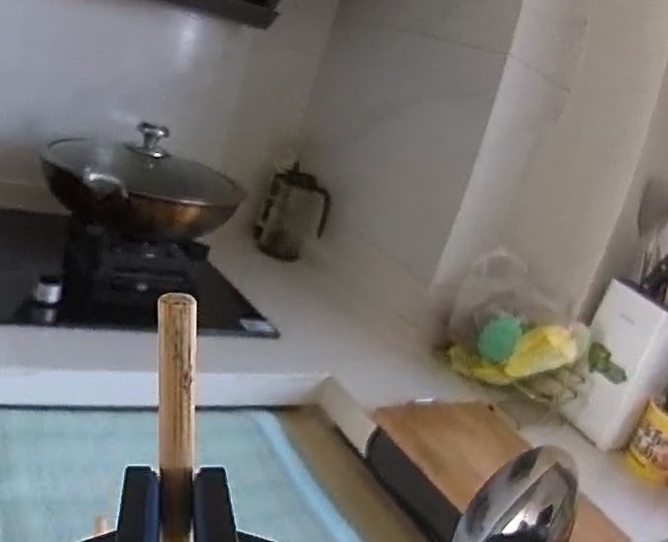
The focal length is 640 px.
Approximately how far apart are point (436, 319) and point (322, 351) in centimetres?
24.3

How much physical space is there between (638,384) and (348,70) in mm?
783

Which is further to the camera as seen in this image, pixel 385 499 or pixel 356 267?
pixel 356 267

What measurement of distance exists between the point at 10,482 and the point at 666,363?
3.130ft

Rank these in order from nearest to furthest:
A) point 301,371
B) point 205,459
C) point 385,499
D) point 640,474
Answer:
point 205,459, point 385,499, point 301,371, point 640,474

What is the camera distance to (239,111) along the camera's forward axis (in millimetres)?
1254

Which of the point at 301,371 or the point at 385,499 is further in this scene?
the point at 301,371

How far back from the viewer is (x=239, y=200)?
36.69 inches

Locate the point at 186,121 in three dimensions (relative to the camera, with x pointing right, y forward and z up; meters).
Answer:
(-0.275, 1.197, 0.293)

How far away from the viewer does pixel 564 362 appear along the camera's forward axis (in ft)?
3.039

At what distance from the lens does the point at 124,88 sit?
1105mm

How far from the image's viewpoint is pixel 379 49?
1.165 metres

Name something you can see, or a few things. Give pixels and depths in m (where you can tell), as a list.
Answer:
- spoon (520, 519): 0.193 m
- chopstick (174, 405)

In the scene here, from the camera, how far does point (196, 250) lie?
952mm

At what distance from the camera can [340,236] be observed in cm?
122.1

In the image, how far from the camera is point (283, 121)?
1.318 metres

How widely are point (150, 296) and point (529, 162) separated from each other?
0.657 metres

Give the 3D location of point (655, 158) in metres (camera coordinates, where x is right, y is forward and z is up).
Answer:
(0.548, 0.968, 0.191)
